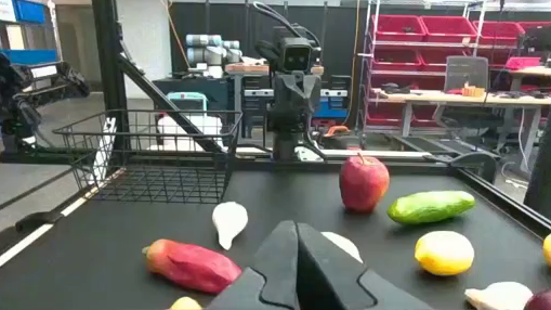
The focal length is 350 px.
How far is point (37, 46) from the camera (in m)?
4.271
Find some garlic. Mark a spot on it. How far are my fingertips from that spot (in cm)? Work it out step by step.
Where the fingertips would meet: at (299, 236), depth ~ 10.9 cm
Garlic: at (231, 217), depth ~ 48.1 cm
Forward = object depth - fingertip depth = 48.1 - 10.9 = 37.2 cm
Right of the fingertips ~ -5.7 cm
Down from the fingertips ~ 3.7 cm
Distance = sqrt(forward**2 + right**2 + down**2) = sqrt(37.2**2 + (-5.7)**2 + 3.7**2) = 37.8 cm
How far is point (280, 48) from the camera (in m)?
0.606
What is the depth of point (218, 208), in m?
0.501
